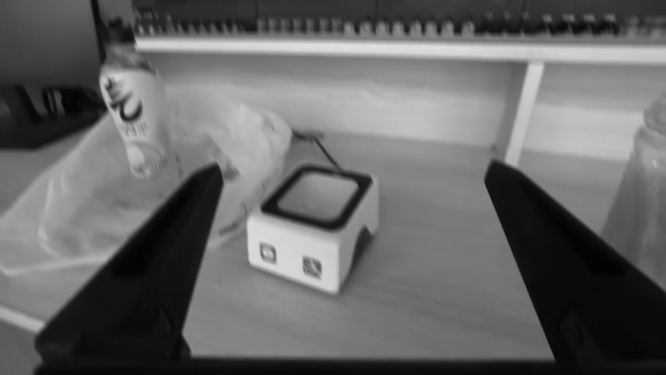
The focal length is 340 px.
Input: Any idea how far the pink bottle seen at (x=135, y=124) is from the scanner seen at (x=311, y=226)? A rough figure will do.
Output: 10 inches
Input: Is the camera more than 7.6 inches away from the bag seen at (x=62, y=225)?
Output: yes
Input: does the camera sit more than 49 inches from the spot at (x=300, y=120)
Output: no
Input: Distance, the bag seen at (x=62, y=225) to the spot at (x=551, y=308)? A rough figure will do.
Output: 18 inches
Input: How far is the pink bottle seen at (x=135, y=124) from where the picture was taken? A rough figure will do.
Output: 16 inches
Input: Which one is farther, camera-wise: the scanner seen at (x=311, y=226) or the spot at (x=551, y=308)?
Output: the scanner seen at (x=311, y=226)
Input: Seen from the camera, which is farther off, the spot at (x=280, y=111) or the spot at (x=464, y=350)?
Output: the spot at (x=280, y=111)
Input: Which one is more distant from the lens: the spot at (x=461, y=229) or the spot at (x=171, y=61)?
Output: the spot at (x=171, y=61)
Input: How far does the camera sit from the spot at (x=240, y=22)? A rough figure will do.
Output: 77 inches
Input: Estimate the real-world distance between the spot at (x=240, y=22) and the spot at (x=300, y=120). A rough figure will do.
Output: 62 inches
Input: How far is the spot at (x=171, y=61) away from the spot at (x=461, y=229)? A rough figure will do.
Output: 27 inches
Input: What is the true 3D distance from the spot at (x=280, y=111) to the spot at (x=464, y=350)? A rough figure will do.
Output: 22 inches
